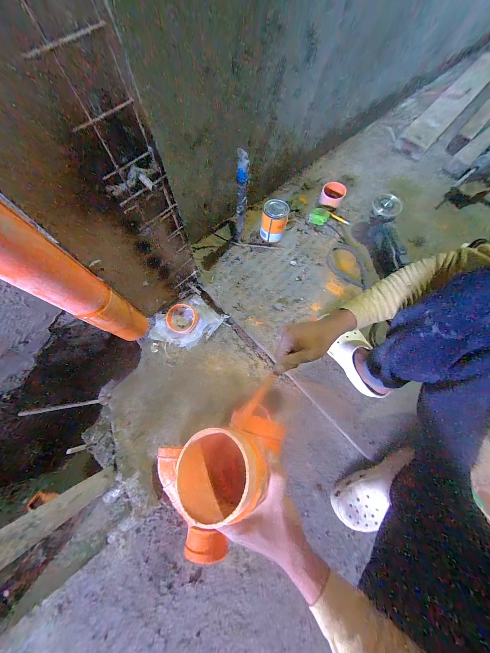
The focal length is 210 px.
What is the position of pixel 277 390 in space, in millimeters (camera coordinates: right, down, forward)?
(93, 184, 608)

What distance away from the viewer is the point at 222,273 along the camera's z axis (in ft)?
2.276

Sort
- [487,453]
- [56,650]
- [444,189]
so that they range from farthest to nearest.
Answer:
[444,189], [56,650], [487,453]

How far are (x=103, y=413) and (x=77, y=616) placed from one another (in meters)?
0.419

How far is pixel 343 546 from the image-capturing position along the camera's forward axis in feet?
1.648

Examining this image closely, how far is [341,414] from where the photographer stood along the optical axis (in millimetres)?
577

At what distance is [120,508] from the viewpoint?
0.531m

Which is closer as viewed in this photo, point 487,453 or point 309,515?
point 487,453

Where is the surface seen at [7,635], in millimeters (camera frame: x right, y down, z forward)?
(-524, 682, 463)

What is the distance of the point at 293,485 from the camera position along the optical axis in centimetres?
53.9

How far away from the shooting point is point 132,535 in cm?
49.8

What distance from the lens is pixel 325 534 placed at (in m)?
0.508

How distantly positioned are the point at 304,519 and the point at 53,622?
23.45 inches

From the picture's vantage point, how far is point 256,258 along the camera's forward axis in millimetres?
720

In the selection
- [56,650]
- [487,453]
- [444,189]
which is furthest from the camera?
[444,189]

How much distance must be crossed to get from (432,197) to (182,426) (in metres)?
1.226

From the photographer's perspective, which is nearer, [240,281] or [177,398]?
[177,398]

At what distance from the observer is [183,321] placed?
658 mm

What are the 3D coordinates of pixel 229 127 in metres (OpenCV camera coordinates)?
(-0.031, -0.393, 0.415)

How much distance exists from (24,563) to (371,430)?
920mm

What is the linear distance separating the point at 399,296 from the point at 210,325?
47.8cm

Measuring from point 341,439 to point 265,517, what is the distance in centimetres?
41.0
